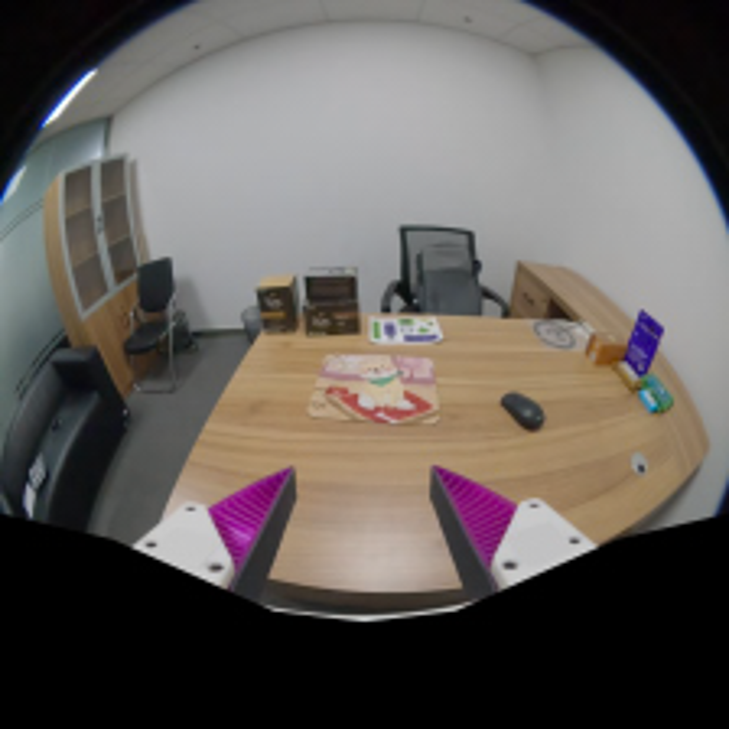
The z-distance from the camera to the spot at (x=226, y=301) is 2.1 m.
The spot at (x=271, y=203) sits 1.6 m from the camera.
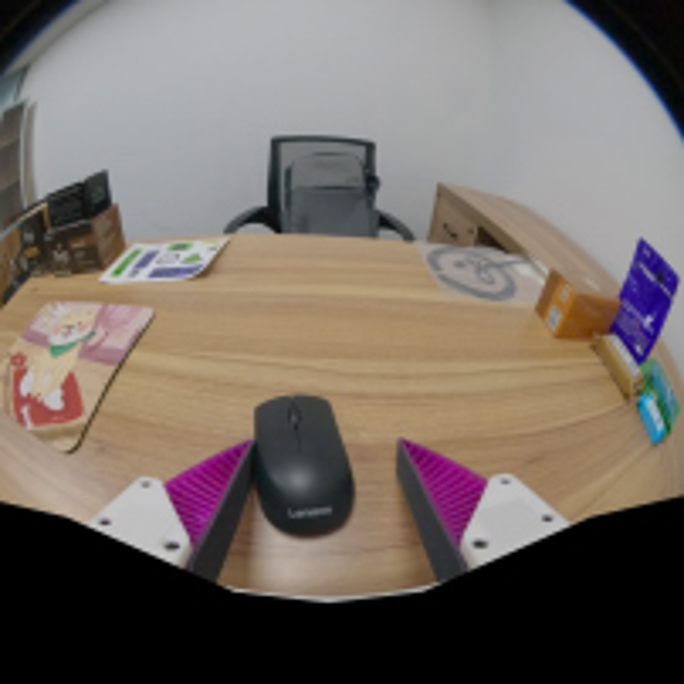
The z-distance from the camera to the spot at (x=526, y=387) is 0.3 m.
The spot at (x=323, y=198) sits 0.9 m from the camera.
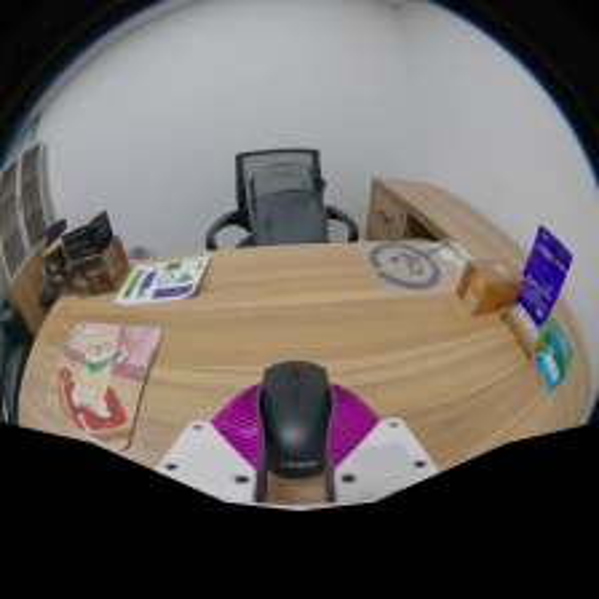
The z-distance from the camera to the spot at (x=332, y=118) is 1.1 m.
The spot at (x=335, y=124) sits 1.1 m from the camera.
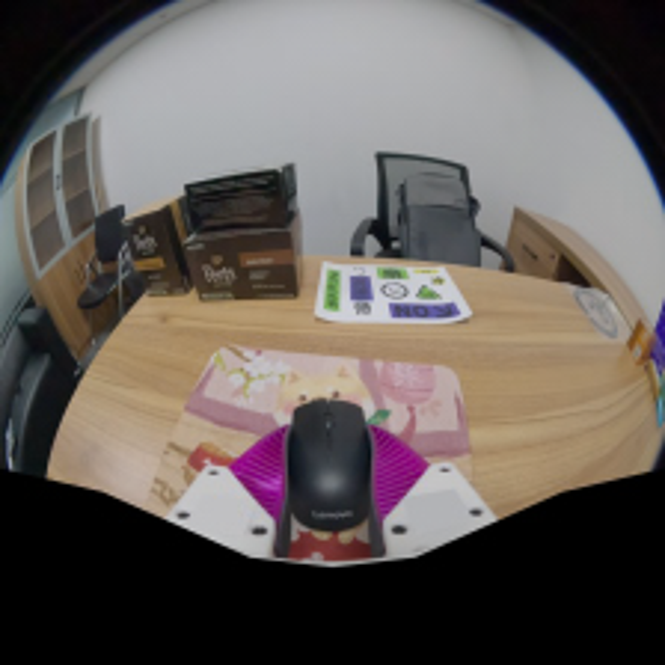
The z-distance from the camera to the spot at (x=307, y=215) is 1.4 m.
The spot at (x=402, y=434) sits 0.2 m from the camera.
